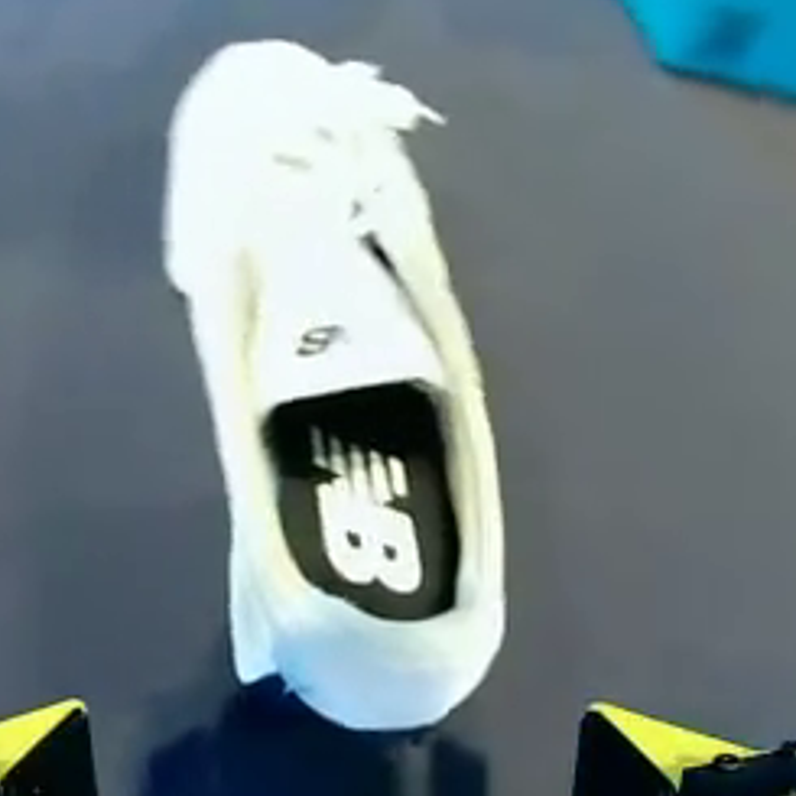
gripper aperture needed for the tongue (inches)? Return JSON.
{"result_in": 1.7}
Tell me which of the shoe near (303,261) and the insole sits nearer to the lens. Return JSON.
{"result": "shoe"}
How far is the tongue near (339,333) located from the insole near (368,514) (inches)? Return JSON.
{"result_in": 2.7}
